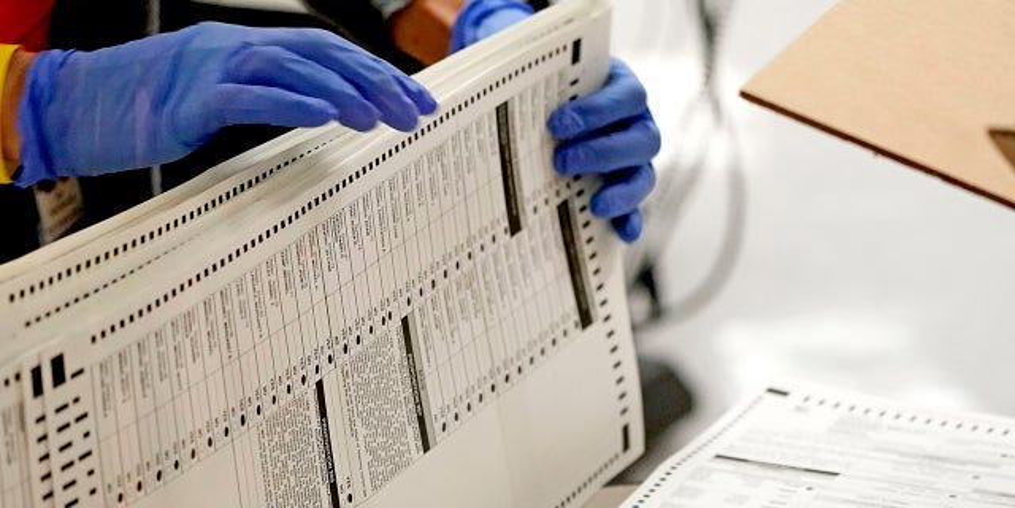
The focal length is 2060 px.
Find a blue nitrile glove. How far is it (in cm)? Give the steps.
Position in the image: (199, 96)
Edge pixels: (18, 118), (421, 86)
Size in the image = √((421 − 18)² + (118 − 86)²) = 404 px
Physical size ≈ 21.0 cm
Distance = focal length × physical size / size in the image = 2060 × 21.0 / 404 = 107.1 cm
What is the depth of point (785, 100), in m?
1.041
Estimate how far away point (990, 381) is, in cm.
150.0
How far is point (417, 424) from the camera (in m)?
1.163
